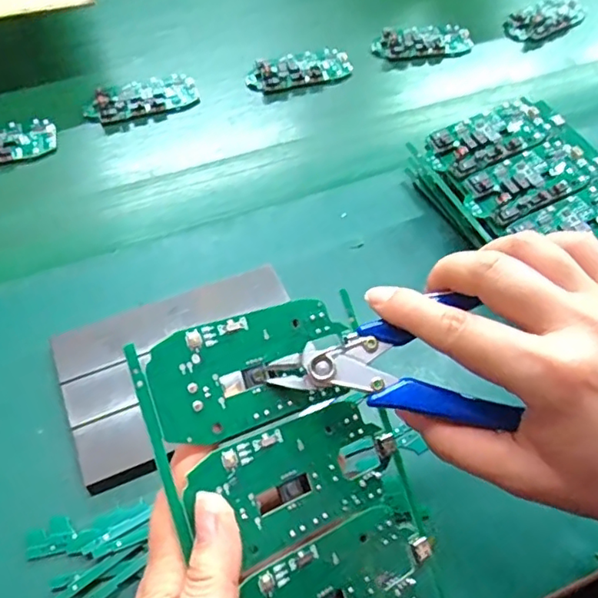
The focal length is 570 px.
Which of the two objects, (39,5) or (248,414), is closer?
(248,414)

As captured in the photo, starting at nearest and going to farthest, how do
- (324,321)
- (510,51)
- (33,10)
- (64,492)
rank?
(324,321), (64,492), (33,10), (510,51)

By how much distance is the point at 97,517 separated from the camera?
0.30m

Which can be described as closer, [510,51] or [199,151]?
[199,151]

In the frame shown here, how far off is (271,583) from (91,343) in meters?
0.19

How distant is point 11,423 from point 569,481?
293mm

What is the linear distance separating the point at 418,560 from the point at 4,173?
1.349 ft

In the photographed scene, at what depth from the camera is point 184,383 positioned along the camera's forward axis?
0.22 meters

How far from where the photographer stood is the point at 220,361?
229 mm

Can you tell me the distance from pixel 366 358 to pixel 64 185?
0.32m

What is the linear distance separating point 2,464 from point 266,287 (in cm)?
18.4

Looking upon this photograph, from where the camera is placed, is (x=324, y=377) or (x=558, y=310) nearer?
(x=558, y=310)

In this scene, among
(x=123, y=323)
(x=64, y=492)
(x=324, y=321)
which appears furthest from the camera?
(x=123, y=323)

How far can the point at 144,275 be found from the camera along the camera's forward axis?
38.7cm

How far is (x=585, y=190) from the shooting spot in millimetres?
393

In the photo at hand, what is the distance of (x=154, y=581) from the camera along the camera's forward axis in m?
0.20

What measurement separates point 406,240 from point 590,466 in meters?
0.24

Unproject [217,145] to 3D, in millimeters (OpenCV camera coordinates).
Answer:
(-68, -128, 476)

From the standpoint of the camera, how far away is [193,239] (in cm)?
40.4

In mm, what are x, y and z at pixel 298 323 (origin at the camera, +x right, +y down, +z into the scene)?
(0, 11, 254)

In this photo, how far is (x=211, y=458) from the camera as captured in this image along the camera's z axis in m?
0.22

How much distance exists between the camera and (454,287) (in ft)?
0.77

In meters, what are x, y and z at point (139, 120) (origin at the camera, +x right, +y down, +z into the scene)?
(-0.137, -0.154, 0.492)
